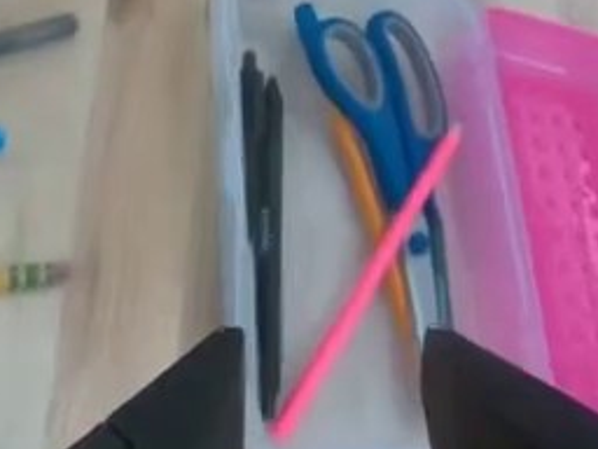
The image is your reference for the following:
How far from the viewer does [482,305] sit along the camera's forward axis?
13.10 inches

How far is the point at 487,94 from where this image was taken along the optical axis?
1.152 ft

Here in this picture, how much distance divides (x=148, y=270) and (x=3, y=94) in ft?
0.277

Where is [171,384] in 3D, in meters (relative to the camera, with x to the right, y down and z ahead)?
(-0.014, 0.018, 0.084)

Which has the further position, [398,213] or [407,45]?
[407,45]

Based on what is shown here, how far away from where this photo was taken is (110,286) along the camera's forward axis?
273 millimetres

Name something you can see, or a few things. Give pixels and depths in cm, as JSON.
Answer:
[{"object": "pink pen", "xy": [367, 288], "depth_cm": 30.5}]

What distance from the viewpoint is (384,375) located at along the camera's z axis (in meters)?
0.312

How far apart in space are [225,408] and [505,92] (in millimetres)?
362

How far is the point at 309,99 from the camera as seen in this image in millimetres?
344

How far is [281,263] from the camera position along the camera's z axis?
0.308m

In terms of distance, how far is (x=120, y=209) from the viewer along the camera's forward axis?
28.4 centimetres

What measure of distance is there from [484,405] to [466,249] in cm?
26.8

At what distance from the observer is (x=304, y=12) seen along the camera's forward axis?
346 millimetres

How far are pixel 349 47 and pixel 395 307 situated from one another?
121 millimetres

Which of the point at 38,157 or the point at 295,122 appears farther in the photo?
the point at 295,122

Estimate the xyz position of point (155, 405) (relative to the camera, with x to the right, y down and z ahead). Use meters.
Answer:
(-0.015, 0.019, 0.078)

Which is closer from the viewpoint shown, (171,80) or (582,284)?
(171,80)
